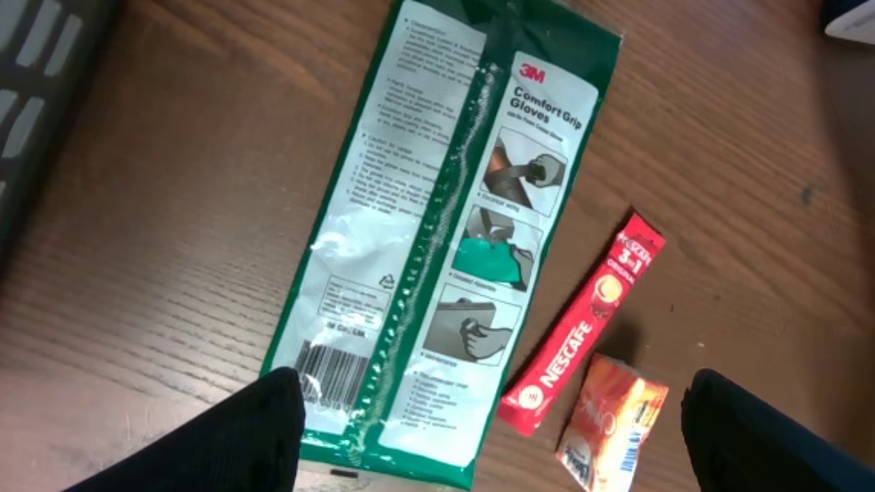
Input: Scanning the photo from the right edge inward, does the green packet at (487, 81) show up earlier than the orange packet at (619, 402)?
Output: No.
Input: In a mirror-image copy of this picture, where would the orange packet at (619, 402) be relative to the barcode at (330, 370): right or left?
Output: Left.
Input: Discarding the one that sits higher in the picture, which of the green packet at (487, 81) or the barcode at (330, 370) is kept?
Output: The barcode.
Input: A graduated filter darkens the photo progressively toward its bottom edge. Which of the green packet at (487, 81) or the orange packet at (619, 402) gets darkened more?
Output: The orange packet.
